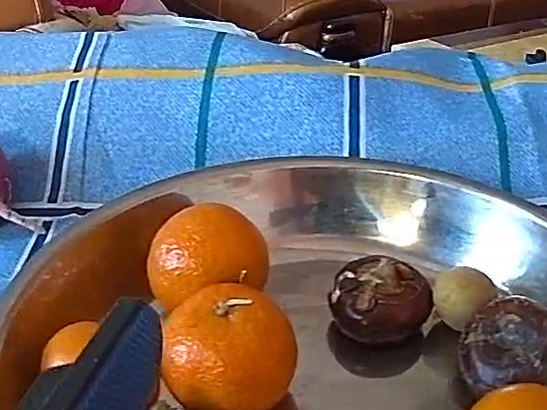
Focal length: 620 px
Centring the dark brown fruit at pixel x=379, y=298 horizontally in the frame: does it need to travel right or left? Left.
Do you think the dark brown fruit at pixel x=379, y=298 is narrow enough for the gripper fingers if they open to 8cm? Yes.
